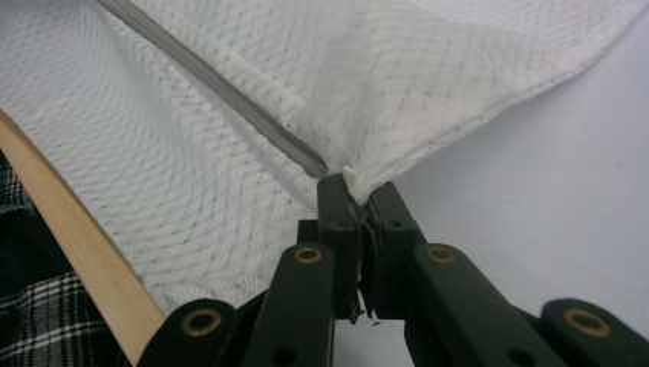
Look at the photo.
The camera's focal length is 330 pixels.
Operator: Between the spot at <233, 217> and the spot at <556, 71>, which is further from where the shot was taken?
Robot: The spot at <556, 71>
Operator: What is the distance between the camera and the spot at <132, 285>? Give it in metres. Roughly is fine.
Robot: Approx. 0.16 m
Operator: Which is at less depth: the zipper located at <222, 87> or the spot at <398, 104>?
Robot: The spot at <398, 104>
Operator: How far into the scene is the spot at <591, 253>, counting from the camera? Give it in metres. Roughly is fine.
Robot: Approx. 0.15 m
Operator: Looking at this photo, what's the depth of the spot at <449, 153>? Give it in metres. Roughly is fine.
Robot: Approx. 0.17 m
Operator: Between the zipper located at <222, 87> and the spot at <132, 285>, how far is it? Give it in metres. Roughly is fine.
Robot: Approx. 0.11 m
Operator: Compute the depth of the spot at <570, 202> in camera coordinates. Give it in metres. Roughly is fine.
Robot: Approx. 0.16 m
